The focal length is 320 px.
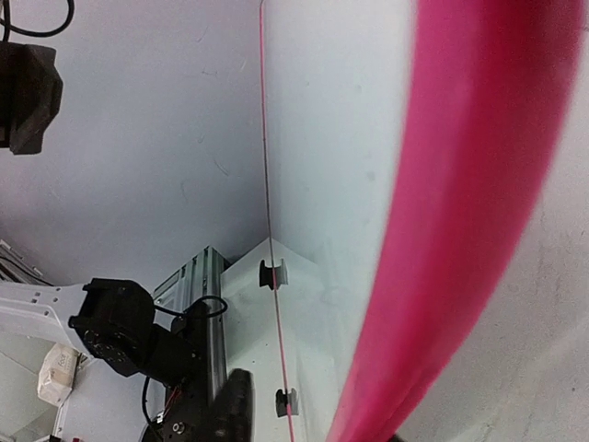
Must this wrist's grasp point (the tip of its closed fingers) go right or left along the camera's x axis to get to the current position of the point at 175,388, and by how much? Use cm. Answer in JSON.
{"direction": "left", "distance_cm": 13.7}

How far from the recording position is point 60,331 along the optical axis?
0.261 metres

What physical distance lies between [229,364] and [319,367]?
12.9 centimetres

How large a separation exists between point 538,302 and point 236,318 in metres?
0.330

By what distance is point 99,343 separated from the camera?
10.19 inches

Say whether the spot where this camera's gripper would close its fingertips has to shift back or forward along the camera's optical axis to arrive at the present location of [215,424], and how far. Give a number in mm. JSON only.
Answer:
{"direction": "back", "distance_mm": 33}

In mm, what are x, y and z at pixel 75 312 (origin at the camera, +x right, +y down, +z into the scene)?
(-219, 93, 267)

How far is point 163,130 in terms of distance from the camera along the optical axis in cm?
38.8

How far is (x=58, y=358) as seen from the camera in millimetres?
581

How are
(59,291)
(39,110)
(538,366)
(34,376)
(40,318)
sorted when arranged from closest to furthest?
(39,110) < (538,366) < (40,318) < (59,291) < (34,376)

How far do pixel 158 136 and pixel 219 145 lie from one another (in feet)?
0.277

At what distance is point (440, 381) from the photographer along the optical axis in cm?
18.9

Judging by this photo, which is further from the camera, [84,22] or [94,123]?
[94,123]

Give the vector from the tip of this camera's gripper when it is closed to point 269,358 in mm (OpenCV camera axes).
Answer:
(-21, 90, 215)

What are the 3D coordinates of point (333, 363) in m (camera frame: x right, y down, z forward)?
(0.040, 0.122, 0.254)

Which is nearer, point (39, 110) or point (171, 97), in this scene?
point (39, 110)

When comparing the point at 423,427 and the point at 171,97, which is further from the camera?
the point at 171,97

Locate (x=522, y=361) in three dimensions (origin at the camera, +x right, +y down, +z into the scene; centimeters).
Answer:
(15.7, 9.3, 15.8)

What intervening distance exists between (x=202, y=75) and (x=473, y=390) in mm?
425

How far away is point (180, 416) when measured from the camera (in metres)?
0.295

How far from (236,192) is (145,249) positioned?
0.592ft

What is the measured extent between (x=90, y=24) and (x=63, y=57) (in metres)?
0.058

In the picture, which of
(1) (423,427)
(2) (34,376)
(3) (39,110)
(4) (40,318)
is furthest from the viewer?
(2) (34,376)

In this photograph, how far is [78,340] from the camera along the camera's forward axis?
26.4 centimetres

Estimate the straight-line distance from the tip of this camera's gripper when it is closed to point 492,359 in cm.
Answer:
16.7

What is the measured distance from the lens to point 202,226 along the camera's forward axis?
0.473 meters

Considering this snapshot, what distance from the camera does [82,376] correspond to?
0.563 meters
